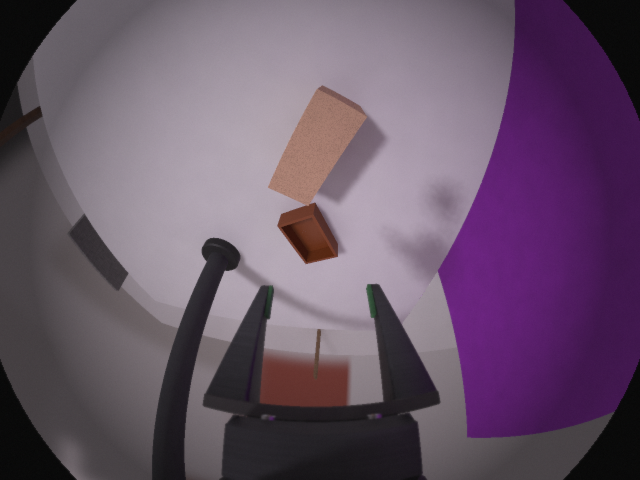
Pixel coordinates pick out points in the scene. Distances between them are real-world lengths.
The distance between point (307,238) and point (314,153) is 0.199 m.
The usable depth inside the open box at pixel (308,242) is 0.027 m.
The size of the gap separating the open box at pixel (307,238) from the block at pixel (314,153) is 0.043 m.
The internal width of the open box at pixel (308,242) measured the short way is 0.054 m.
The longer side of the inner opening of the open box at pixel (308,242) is 0.091 m.
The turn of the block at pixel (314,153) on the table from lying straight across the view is 62°.
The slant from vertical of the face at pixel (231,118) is 90°.
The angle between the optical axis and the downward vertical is 45°.
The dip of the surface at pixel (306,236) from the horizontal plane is 1°.
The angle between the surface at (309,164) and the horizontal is 0°.
